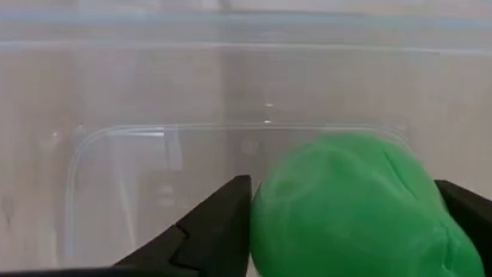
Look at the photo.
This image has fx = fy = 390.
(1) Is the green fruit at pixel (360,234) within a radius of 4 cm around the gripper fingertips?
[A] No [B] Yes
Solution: B
